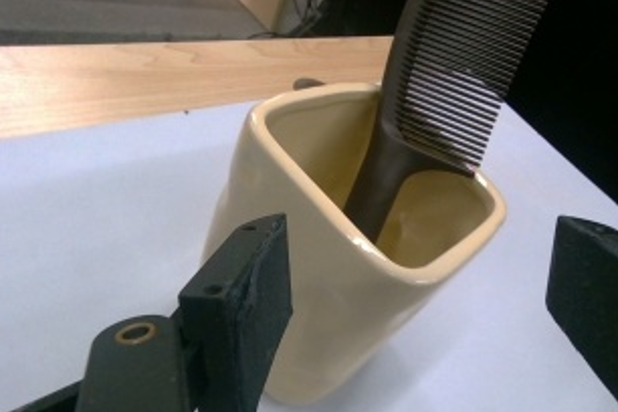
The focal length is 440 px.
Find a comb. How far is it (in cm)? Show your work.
Location: (453, 89)
Edge pixels: (383, 87), (489, 131)
Apparent span = sqrt((489 - 383)^2 + (131 - 87)^2) = 115 px
Real span ≈ 4.6 cm
Depth = focal length * real span / apparent span = 440 * 4.6 / 115 = 17.6 cm
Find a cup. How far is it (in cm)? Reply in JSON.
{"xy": [352, 301], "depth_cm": 13.3}
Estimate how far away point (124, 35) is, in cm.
137.2
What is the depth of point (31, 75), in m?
0.278
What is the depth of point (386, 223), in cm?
19.7
